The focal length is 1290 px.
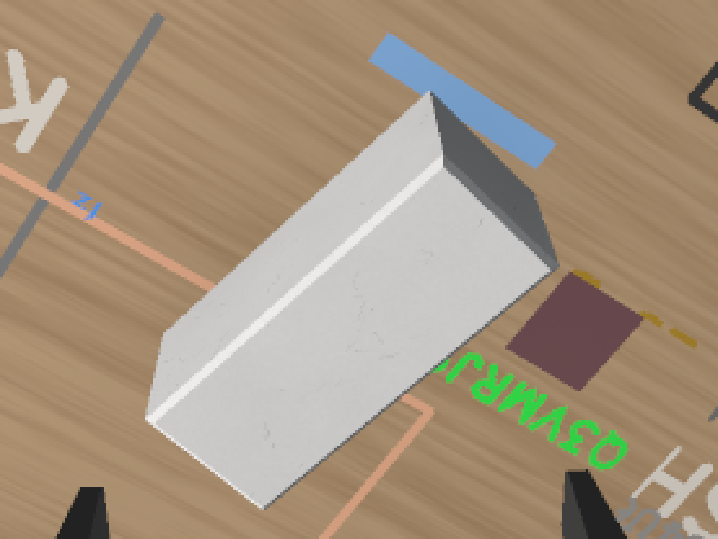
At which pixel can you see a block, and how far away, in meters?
(351, 304), 0.227 meters

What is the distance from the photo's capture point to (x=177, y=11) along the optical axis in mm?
236

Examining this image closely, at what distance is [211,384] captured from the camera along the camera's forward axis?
0.234 meters

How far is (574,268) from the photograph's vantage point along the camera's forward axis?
263 mm

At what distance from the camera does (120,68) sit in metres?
0.240

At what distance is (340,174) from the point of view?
0.815ft

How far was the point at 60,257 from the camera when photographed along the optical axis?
0.259 m

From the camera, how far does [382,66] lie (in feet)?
0.792
